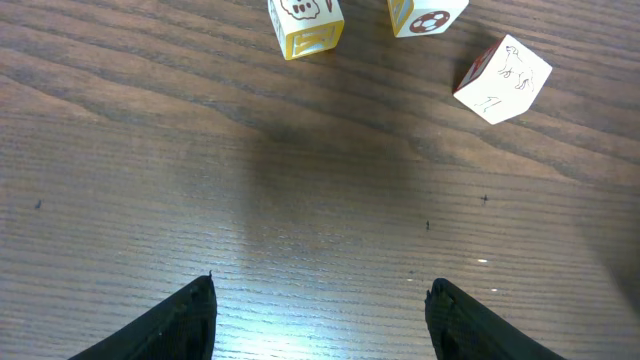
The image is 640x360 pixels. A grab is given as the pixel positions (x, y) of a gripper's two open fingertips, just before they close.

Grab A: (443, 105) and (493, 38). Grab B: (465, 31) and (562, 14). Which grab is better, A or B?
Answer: A

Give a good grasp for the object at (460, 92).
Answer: [[452, 59], [525, 114]]

